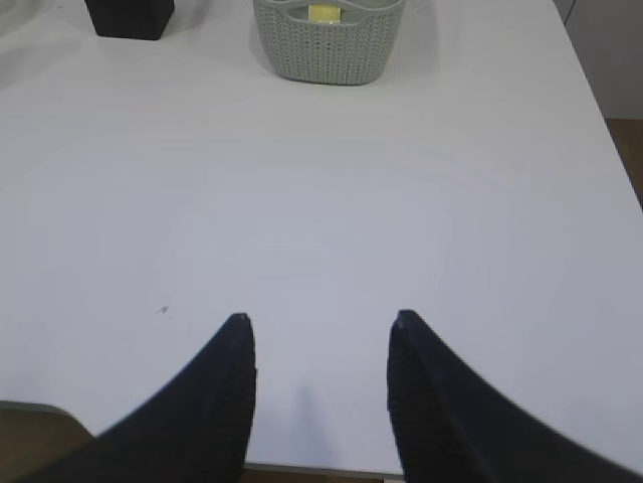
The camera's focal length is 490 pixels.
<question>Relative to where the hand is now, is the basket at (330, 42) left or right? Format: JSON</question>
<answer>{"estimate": "right"}</answer>
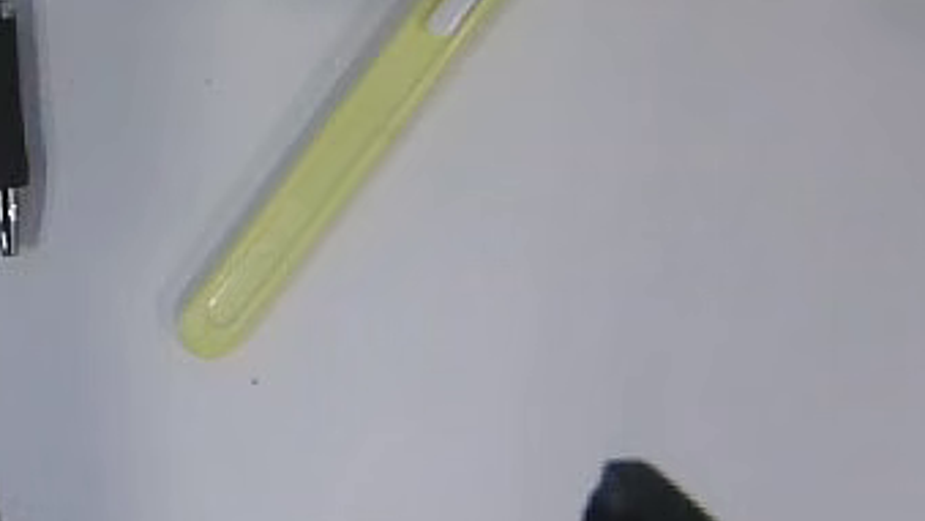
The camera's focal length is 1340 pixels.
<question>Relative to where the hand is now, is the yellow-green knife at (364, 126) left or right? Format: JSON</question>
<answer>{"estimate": "right"}</answer>
